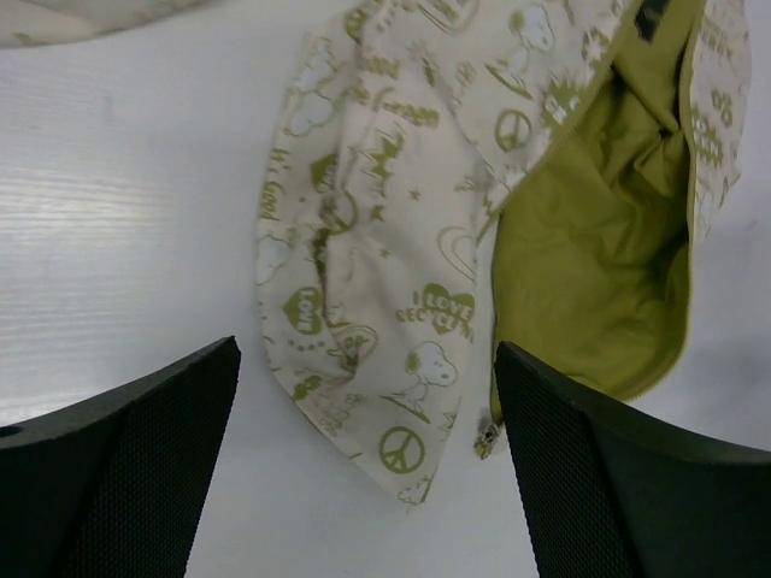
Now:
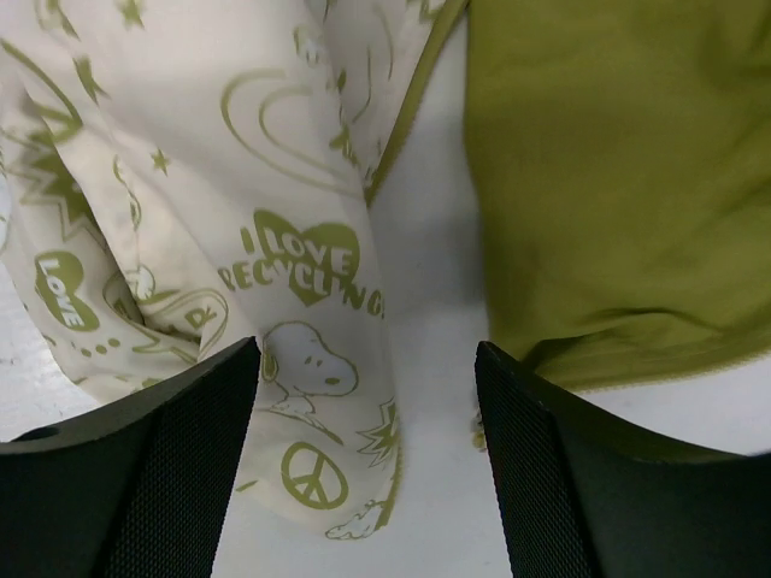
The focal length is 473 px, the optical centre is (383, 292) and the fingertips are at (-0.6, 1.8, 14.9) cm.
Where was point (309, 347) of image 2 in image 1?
[436, 356]
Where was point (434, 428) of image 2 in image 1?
[457, 439]
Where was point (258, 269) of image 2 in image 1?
[418, 312]
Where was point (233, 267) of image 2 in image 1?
[406, 310]
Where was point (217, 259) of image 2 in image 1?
[396, 305]
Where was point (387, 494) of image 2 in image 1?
[432, 475]
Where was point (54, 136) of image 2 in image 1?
[332, 232]
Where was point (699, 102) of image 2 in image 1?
[596, 274]
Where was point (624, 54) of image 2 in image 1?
[566, 247]
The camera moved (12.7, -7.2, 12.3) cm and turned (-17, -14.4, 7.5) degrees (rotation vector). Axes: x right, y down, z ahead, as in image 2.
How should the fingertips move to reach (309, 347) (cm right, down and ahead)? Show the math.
Same point in image 1: (436, 356)
Lens distortion: small
With the camera's turn undone = (436, 356) rotated by (17, 14.4, -7.5) degrees = (563, 197)
Shift in x = 563 − 309 = 254 px
Pixels from centre = 563 − 383 = 180 px
Depth = (focal length × move right − pixels from centre × move ahead) ÷ shift = (473 × 12.7 − 180 × 12.3) ÷ 254 = (6007.1 − 2214) ÷ 254 = 3793.1 ÷ 254 = 14.9 cm
Right of the camera = (x − centre x) × depth ÷ focal length = (309 − 383) × 14.9 ÷ 473 = -2.3 cm
Down from the camera = (y − centre y) × depth ÷ focal length = (347 − 292) × 14.9 ÷ 473 = 1.7 cm
From the fingertips = (right, down, depth) − fingertips = (-2.3, 1.7, 14.9) − (-0.6, 1.8, 14.9) = (-1.7, -0.1, 0.0) cm
Between the fingers? yes
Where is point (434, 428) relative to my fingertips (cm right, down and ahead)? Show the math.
Same point in image 1: (457, 439)
Lens distortion: small
With the camera's turn undone = (457, 439) rotated by (17, 14.4, -7.5) degrees = (591, 280)
Shift in x = 591 − 434 = 157 px
Pixels from centre = 591 − 383 = 208 px
Depth = (focal length × move right − pixels from centre × move ahead) ÷ shift = (473 × 12.7 − 208 × 12.3) ÷ 157 = (6007.1 − 2558.4) ÷ 157 = 3448.7 ÷ 157 = 22.0 cm
Right of the camera = (x − centre x) × depth ÷ focal length = (434 − 383) × 22.0 ÷ 473 = 2.4 cm
Down from the camera = (y − centre y) × depth ÷ focal length = (428 − 292) × 22.0 ÷ 473 = 6.3 cm
From the fingertips = (right, down, depth) − fingertips = (2.4, 6.3, 22.0) − (-0.6, 1.8, 14.9) = (3.0, 4.5, 7.1) cm
Between the fingers? no
